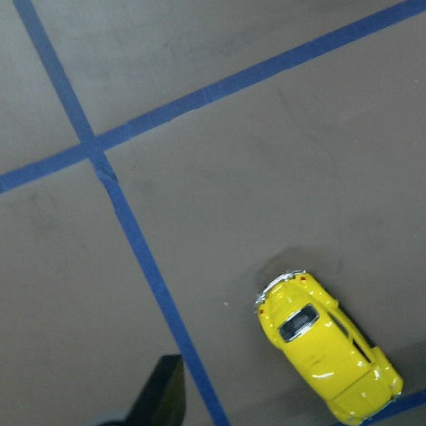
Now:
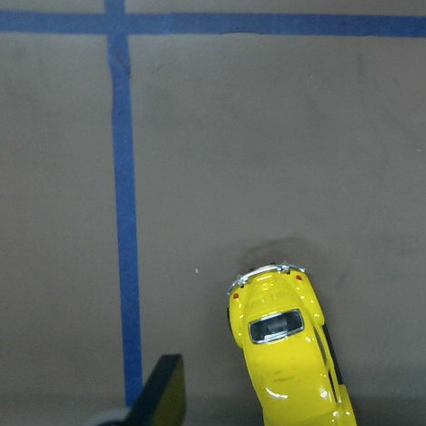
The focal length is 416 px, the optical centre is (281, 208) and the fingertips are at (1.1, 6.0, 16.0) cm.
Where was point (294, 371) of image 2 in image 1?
[323, 351]
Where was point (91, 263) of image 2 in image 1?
[146, 329]
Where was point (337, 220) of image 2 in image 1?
[316, 221]
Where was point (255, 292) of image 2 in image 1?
[274, 302]
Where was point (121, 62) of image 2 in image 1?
[106, 173]
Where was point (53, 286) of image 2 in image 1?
[125, 357]
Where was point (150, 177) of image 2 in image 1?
[163, 248]
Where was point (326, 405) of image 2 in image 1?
[361, 368]
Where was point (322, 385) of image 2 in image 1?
[352, 354]
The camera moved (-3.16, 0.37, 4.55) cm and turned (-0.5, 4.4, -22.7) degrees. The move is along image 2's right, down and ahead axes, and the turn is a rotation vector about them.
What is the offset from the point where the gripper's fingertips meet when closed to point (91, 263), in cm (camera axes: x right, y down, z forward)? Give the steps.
In image 1: (146, 329)
Lens distortion: small
Without the rotation = (146, 329) rotated by (0.5, -4.4, 22.7) degrees = (74, 259)
Disparity in x = 74 - 91 = -17 px
Pixels from centre = 74 - 281 = -207 px
Depth = (focal length * move right - pixels from centre * move ahead) / disparity = (416 * (-3.16) - (-207) * 4.55) / (-17) = (-1314.56 - (-941.85)) / (-17) = -372.71 / (-17) = 21.9 cm
Right of the camera = (x - centre x) * depth / focal length = (91 - 281) * 21.9 / 416 = -10.0 cm
Down from the camera = (y - centre y) * depth / focal length = (263 - 208) * 21.9 / 416 = 2.9 cm
From the fingertips = (right, down, depth) - fingertips = (-10.0, 2.9, 21.9) - (1.1, 6.0, 16.0) = (-11.1, -3.1, 5.9) cm
Between the fingers? no
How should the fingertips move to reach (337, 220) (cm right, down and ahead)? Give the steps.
In image 1: (316, 221)
Lens distortion: small
Without the rotation = (316, 221) rotated by (0.5, -4.4, 22.7) degrees = (278, 224)
Disparity in x = 278 - 337 = -59 px
Pixels from centre = 278 - 281 = -3 px
Depth = (focal length * move right - pixels from centre * move ahead) / disparity = (416 * (-3.16) - (-3) * 4.55) / (-59) = (-1314.56 - (-13.65)) / (-59) = -1300.91 / (-59) = 22.0 cm
Right of the camera = (x - centre x) * depth / focal length = (337 - 281) * 22.0 / 416 = 3.0 cm
Down from the camera = (y - centre y) * depth / focal length = (220 - 208) * 22.0 / 416 = 0.6 cm
From the fingertips = (right, down, depth) - fingertips = (3.0, 0.6, 22.0) - (1.1, 6.0, 16.0) = (1.9, -5.4, 6.0) cm
Between the fingers? no
